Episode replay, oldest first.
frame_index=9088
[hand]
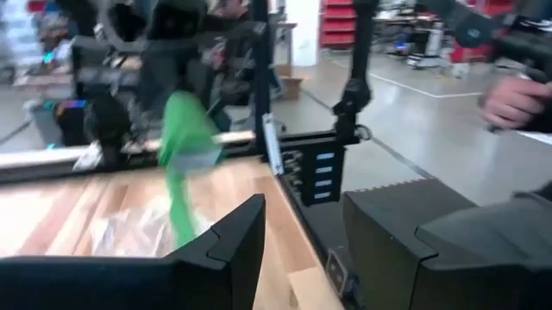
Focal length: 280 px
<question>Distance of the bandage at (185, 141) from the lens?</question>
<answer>0.20 meters.</answer>
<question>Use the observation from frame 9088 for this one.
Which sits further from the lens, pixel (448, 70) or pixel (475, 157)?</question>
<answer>Pixel (448, 70).</answer>
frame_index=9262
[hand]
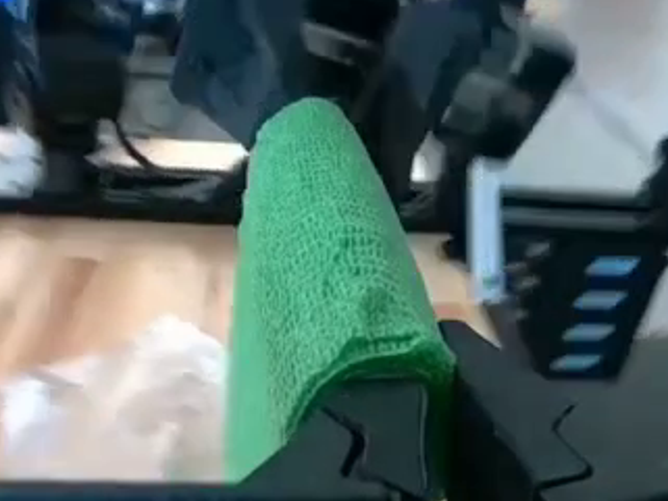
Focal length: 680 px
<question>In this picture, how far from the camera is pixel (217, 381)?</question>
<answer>0.47 meters.</answer>
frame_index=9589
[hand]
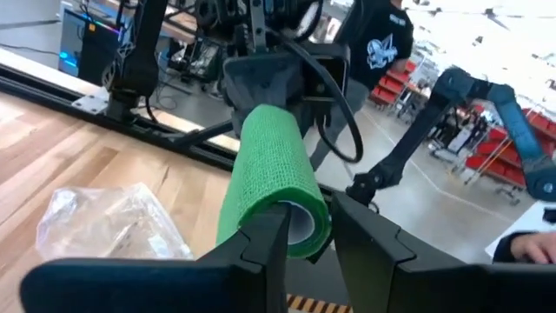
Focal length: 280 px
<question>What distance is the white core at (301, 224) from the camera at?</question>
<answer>0.11 meters.</answer>
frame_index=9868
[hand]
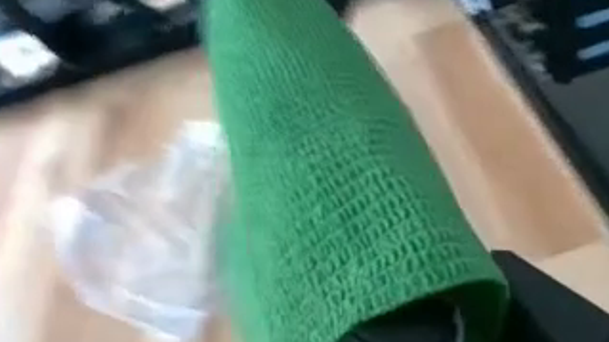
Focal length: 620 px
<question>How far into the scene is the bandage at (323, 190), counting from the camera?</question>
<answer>0.10 meters.</answer>
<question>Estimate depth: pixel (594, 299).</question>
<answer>0.30 meters.</answer>
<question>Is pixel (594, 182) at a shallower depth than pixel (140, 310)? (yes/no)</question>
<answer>Yes.</answer>
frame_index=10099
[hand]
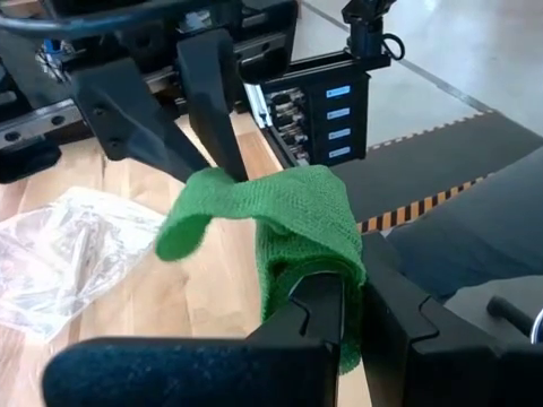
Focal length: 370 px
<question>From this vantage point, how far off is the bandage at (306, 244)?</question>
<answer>0.10 meters.</answer>
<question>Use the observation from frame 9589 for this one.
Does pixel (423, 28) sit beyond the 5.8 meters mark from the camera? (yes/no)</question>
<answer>No.</answer>
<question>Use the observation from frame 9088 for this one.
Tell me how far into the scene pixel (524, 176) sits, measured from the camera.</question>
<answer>2.05 meters.</answer>
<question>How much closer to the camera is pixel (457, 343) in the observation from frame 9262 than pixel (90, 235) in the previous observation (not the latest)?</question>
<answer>0.33 meters.</answer>
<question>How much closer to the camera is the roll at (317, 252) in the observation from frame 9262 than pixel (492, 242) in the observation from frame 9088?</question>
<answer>0.40 meters.</answer>
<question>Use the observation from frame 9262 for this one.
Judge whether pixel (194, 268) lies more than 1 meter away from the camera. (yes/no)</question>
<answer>No.</answer>
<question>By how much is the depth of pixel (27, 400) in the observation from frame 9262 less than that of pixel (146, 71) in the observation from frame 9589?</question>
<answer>0.16 meters.</answer>
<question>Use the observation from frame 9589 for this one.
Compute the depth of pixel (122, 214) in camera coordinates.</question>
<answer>0.43 meters.</answer>
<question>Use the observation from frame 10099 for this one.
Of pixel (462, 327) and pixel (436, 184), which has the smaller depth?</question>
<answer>Pixel (462, 327).</answer>
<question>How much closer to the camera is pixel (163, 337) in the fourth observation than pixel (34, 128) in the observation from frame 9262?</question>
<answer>0.20 meters.</answer>
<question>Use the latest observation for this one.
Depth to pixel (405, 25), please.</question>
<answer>3.08 meters.</answer>
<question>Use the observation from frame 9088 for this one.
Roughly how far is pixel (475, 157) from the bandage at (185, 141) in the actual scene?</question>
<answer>2.75 meters.</answer>
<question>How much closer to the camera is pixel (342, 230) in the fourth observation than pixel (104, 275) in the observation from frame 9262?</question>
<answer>0.48 meters.</answer>
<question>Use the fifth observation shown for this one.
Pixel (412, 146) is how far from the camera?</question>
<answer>1.70 meters.</answer>
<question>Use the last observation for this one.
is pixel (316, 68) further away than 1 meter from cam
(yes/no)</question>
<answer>No.</answer>
